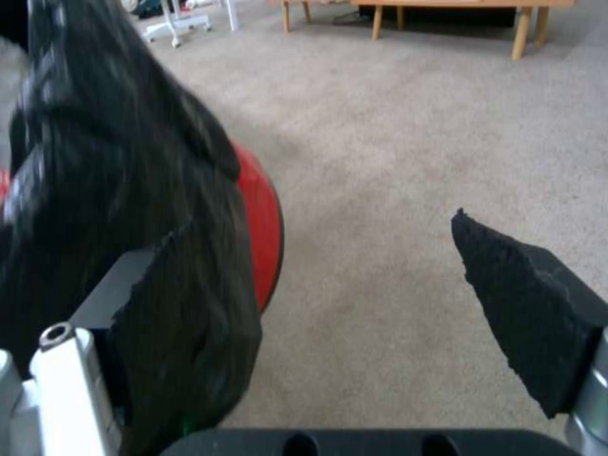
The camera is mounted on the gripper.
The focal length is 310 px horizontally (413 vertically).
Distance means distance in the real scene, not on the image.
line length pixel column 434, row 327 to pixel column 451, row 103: 28.2 inches
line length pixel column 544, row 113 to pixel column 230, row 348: 41.9 inches
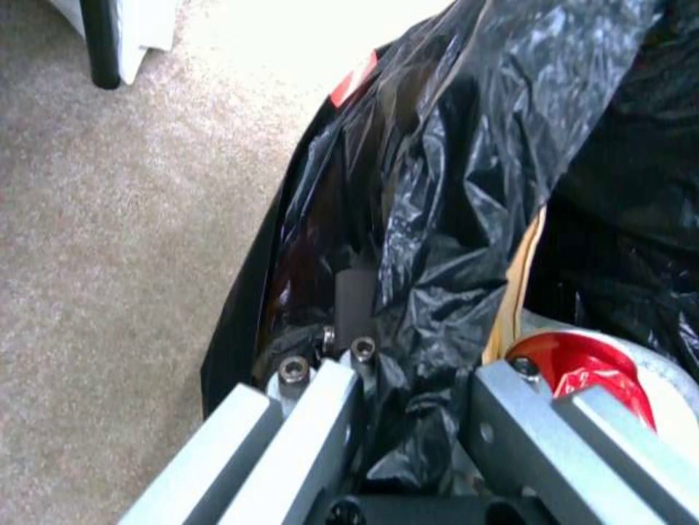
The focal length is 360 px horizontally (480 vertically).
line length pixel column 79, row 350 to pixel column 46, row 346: 0.9 inches
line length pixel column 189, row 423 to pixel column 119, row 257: 5.4 inches
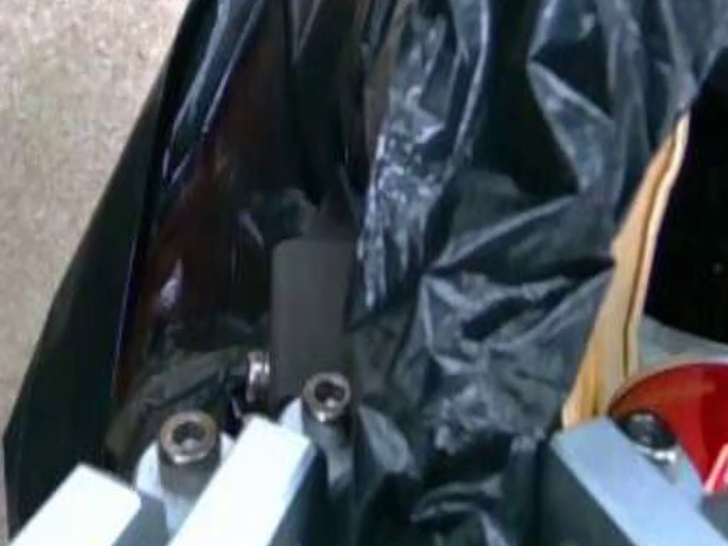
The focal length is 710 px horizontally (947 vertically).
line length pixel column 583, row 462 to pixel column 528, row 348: 0.5 inches
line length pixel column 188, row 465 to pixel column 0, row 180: 12.4 inches
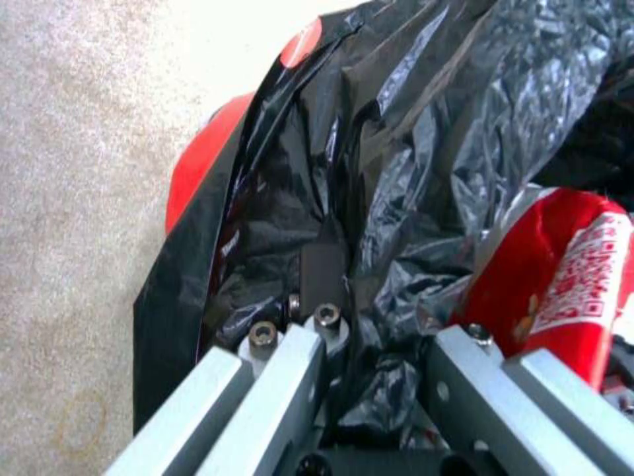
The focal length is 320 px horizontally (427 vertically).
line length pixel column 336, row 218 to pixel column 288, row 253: 0.9 inches
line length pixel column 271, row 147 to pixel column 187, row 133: 15.0 inches
